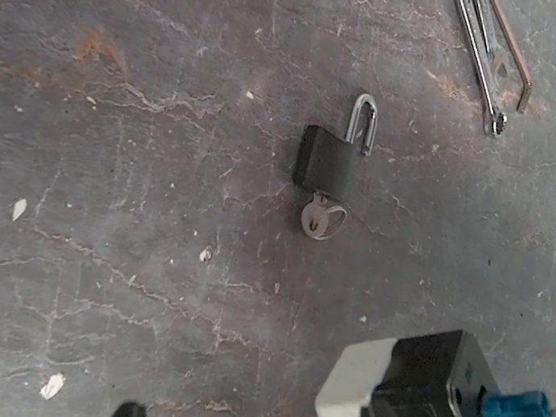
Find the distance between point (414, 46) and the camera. Point (414, 46) sits about 0.324 meters away.
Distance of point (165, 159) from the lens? Estimated at 0.213 meters.
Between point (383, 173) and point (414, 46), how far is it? roughly 0.077 meters
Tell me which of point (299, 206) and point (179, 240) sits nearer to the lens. Point (179, 240) is nearer the lens.
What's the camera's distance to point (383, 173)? Roughly 0.315 meters.
